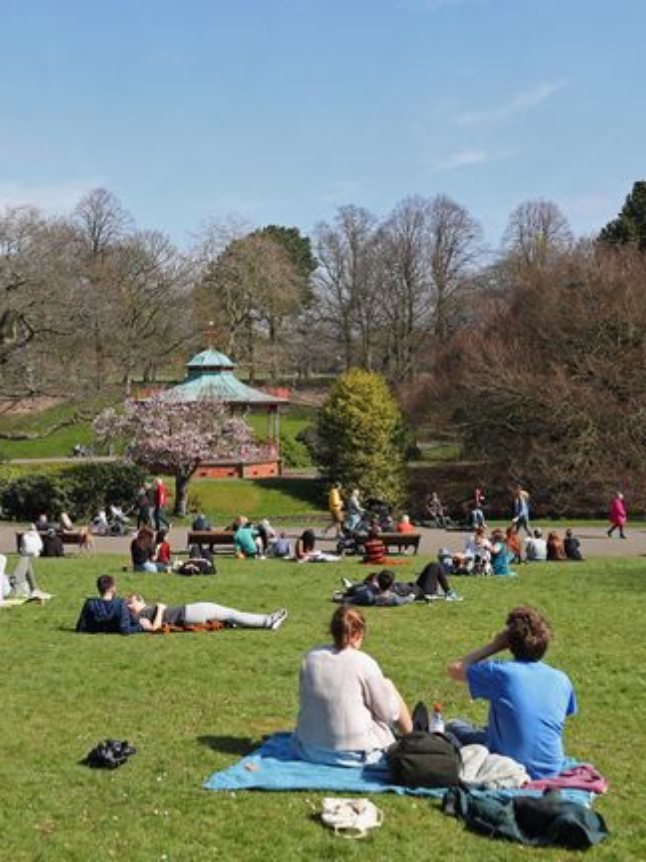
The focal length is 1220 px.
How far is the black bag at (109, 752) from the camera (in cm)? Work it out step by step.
Opposite edges: (87, 752), (133, 755)
True span ≈ 33.2 cm
Apparent span = √((133 − 87)² + (755 − 752)²) = 46 px
Distance = focal length × true span / apparent span = 1220 × 33.2 / 46 = 880.5 cm
